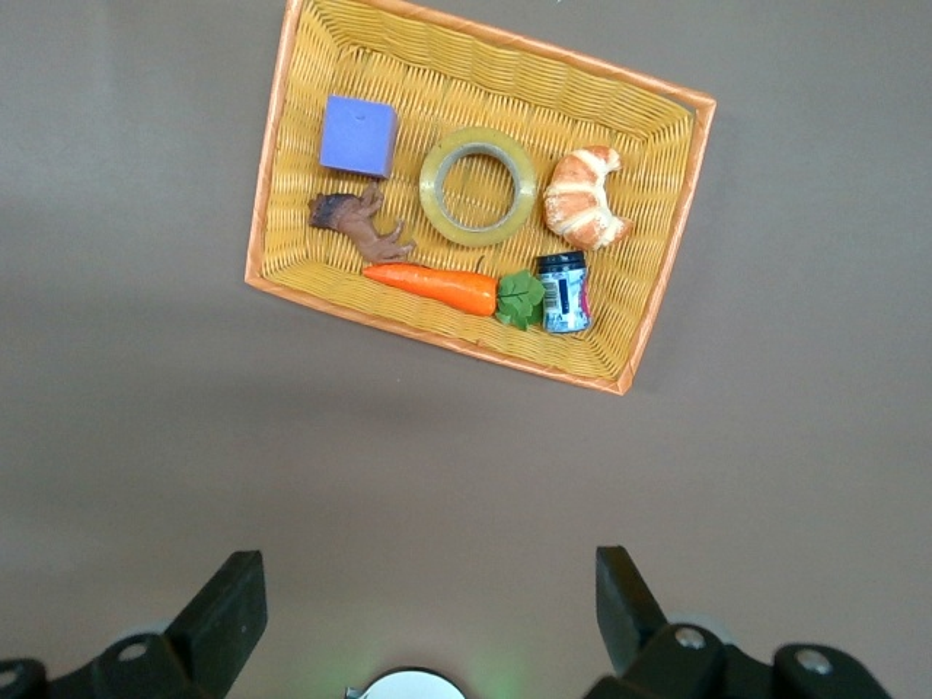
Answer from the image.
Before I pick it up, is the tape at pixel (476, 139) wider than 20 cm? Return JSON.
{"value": false}
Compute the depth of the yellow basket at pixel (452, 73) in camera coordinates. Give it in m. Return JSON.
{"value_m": 0.551}
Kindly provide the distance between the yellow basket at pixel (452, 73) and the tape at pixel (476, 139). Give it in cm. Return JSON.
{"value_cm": 7.8}
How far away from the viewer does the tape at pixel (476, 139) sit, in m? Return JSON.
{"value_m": 0.532}
